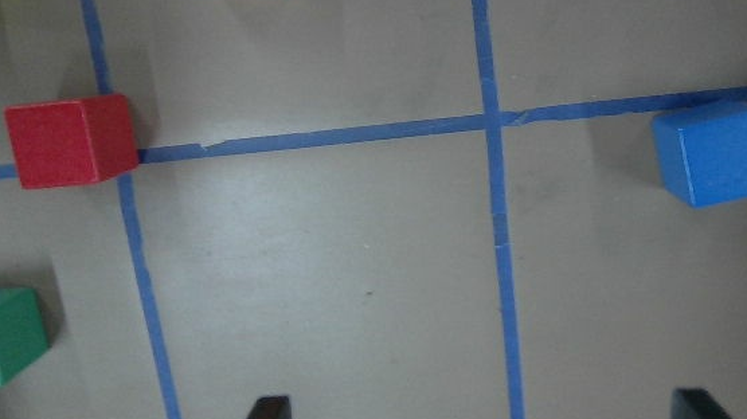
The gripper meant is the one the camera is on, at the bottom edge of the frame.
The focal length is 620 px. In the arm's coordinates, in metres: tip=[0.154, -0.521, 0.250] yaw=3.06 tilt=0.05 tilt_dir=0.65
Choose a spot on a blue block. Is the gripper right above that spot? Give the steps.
Blue block: pixel (716, 157)
Going straight down, the gripper lands at: (463, 213)
Offset right in the image ≈ 0.142 m
Offset up in the image ≈ 0.039 m
Image right, in the arm's axes = (cos(yaw), sin(yaw)) = (cos(3.06), sin(3.06)) = (-0.997, 0.082)
Image up, in the arm's axes = (-sin(yaw), cos(yaw)) = (-0.082, -0.997)
Move = offset right · image right + offset up · image up = 0.142 · (-0.997, 0.082) + 0.039 · (-0.082, -0.997) = (-0.145, -0.027) m
New position = tip + move = (0.154, -0.521) + (-0.145, -0.027) = (0.009, -0.548) m
Length of the move = √((-0.145)² + (-0.027)²) = 0.147 m
Lined up (within 0.02 m)? 0.147 ≥ 0.02, so no
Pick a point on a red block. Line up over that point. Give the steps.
Red block: pixel (77, 141)
Going straight down, the gripper lands at: (463, 213)
Offset right in the image ≈ -0.221 m
Offset up in the image ≈ 0.058 m
Image right, in the arm's axes = (cos(yaw), sin(yaw)) = (cos(3.06), sin(3.06)) = (-0.997, 0.082)
Image up, in the arm's axes = (-sin(yaw), cos(yaw)) = (-0.082, -0.997)
Move = offset right · image right + offset up · image up = -0.221 · (-0.997, 0.082) + 0.058 · (-0.082, -0.997) = (0.216, -0.076) m
New position = tip + move = (0.154, -0.521) + (0.216, -0.076) = (0.370, -0.597) m
Length of the move = √(0.216² + (-0.076)²) = 0.229 m
Lined up already (within 0.02 m)? 0.229 ≥ 0.02, so no
